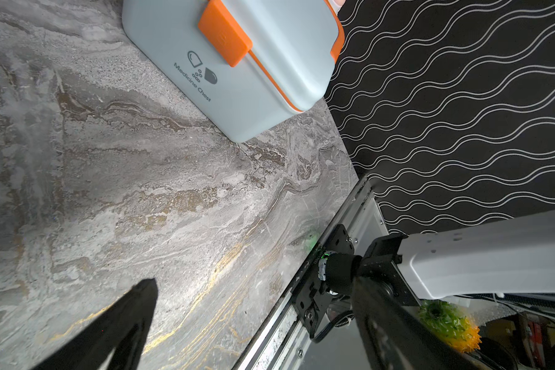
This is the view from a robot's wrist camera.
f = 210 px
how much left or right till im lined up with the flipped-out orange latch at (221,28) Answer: left 3.0 centimeters
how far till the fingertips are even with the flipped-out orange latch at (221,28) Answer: ~15.1 centimeters
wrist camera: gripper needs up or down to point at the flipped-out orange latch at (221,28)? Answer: up
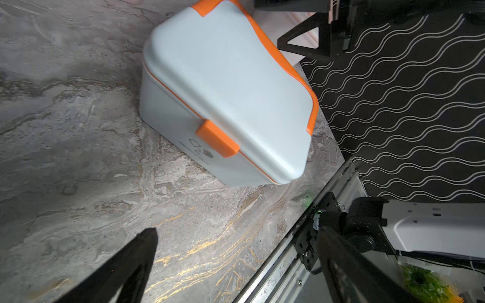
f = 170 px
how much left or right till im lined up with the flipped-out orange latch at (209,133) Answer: left 3.0 centimeters
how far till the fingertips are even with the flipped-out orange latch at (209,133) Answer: ~9.8 centimeters
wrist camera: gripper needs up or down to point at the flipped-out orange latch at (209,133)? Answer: up
